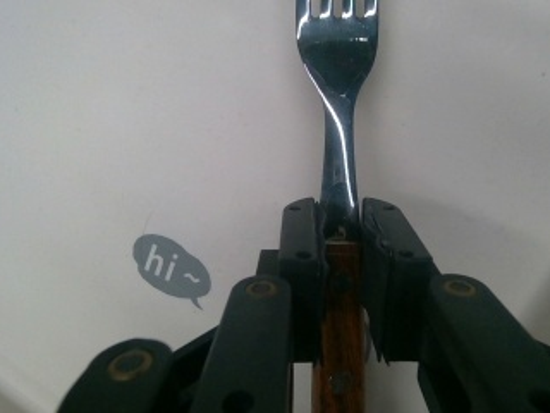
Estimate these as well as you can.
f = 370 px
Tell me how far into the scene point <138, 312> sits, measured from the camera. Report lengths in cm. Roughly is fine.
~14 centimeters
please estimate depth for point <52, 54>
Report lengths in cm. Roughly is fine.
~15 centimeters
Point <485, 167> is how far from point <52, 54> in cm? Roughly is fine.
~16 centimeters
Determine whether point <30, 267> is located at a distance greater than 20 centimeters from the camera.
No
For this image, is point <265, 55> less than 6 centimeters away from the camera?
No
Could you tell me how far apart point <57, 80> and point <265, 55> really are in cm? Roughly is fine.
~8 centimeters
